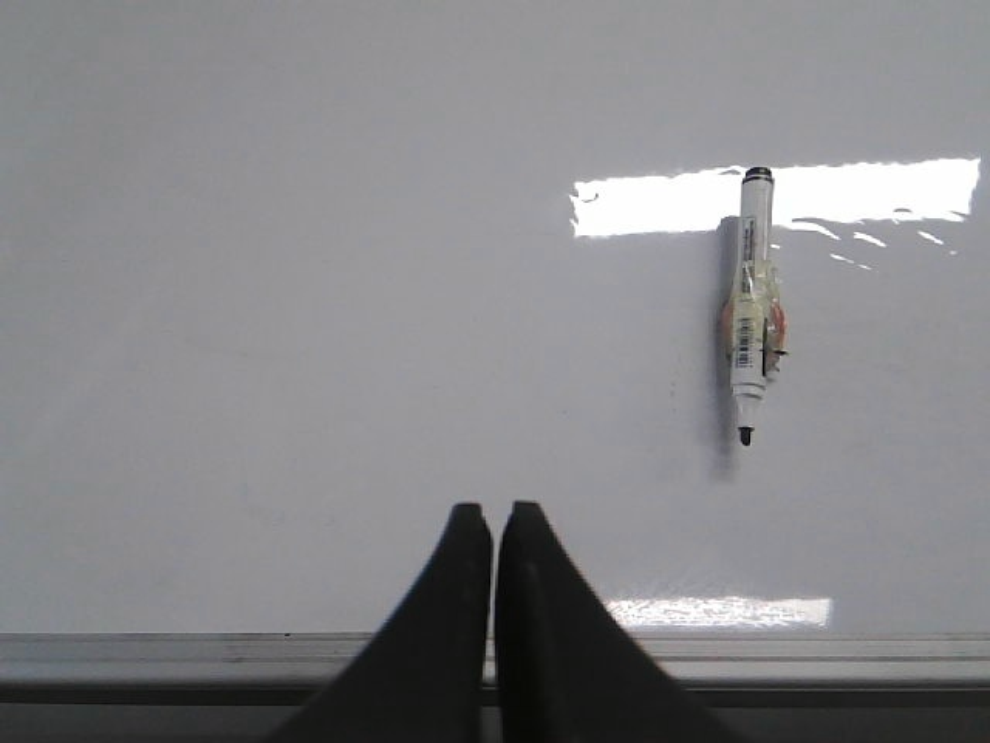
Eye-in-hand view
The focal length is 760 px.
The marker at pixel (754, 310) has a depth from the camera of 34.6 cm.
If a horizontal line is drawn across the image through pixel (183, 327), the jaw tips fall below it.
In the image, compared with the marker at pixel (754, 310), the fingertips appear lower.
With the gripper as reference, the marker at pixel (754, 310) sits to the right.
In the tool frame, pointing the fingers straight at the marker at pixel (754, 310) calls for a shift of 12.0 cm right and 3.7 cm down.
